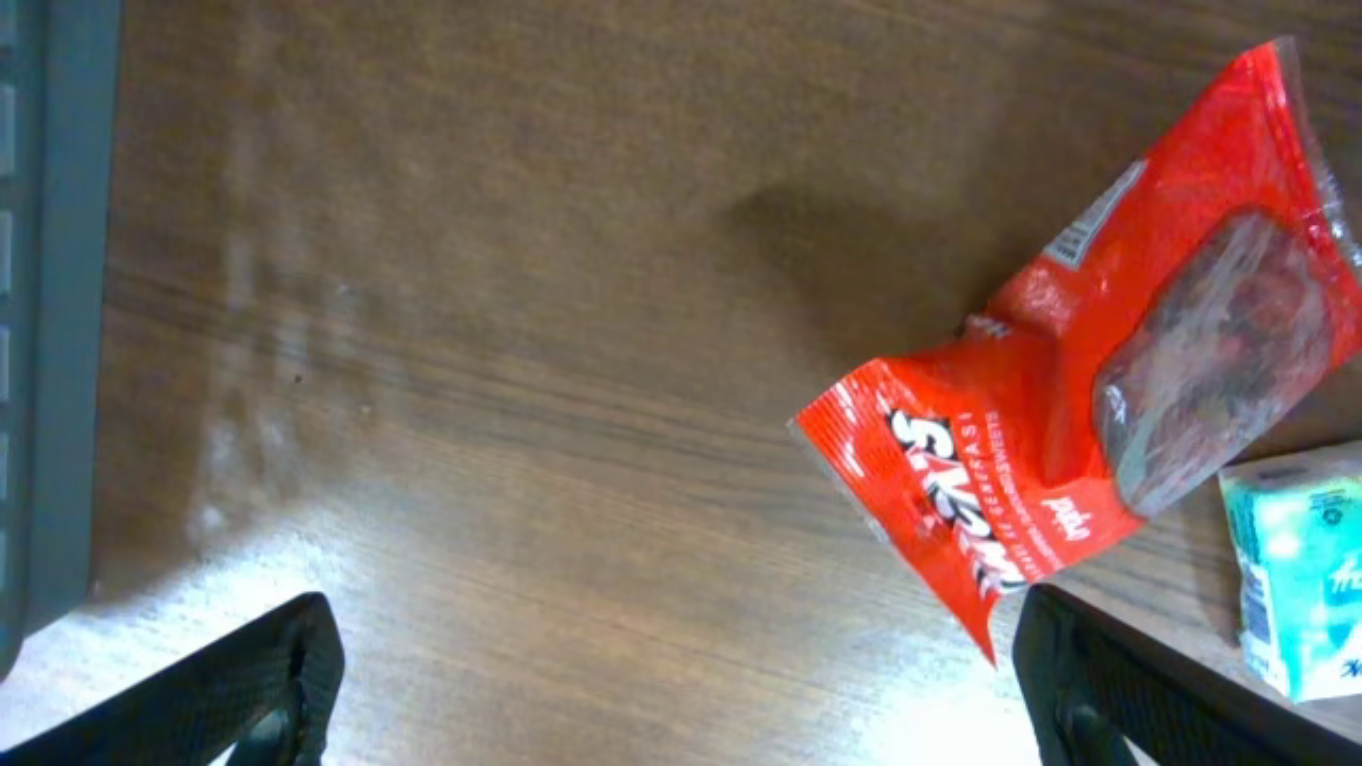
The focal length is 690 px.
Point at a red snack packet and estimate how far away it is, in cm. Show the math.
Pixel: (1014, 439)
Edge pixels: (1052, 244), (1229, 459)
Size in pixels = √((1229 − 1052)² + (459 − 244)²) = 278 px
Real size ≈ 7.5 cm
Depth = focal length × real size ÷ size in pixels = 690 × 7.5 ÷ 278 = 18.6 cm
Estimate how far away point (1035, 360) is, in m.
0.19
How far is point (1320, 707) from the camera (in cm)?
24.4
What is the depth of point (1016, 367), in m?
0.19
